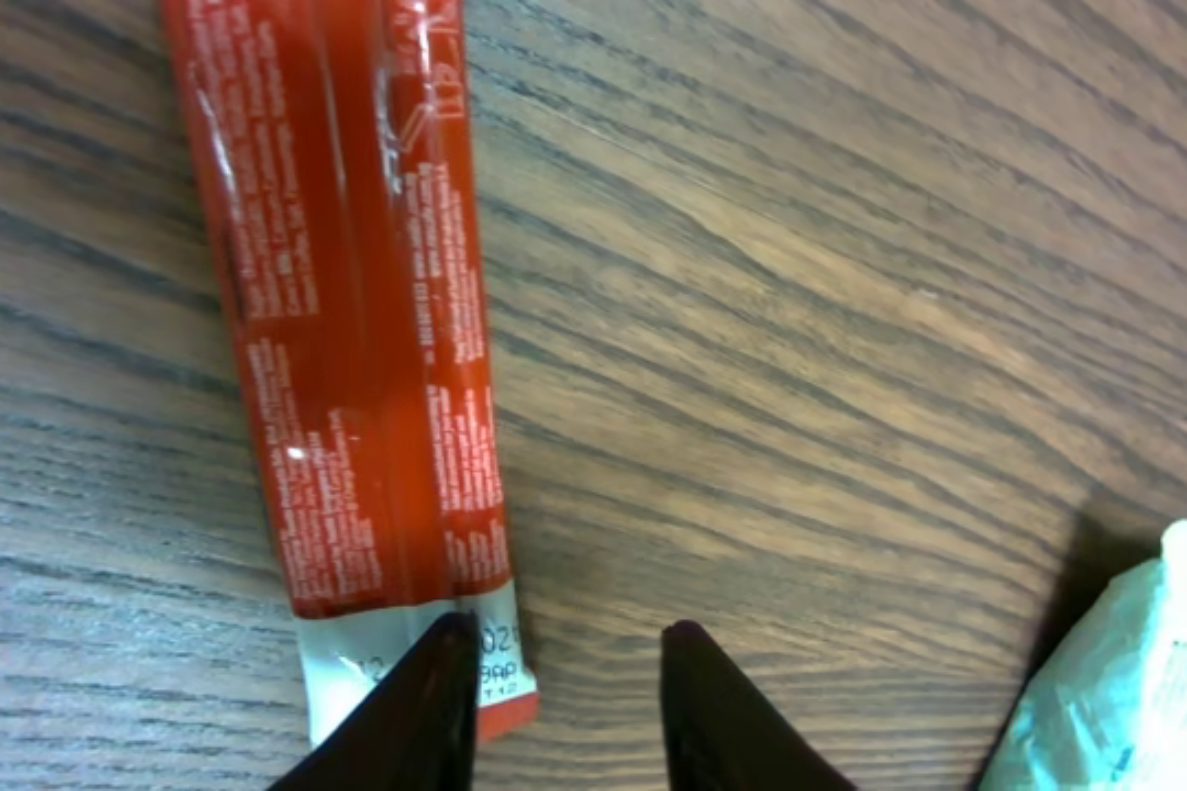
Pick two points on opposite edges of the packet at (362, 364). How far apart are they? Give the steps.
True size ≈ 2.9 cm
Opposite edges: (243, 378), (486, 351)
Size in the image = √((486 - 243)² + (378 - 351)²) = 244 px
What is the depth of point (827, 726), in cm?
15.1
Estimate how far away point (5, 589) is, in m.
0.085
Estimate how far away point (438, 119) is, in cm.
7.9
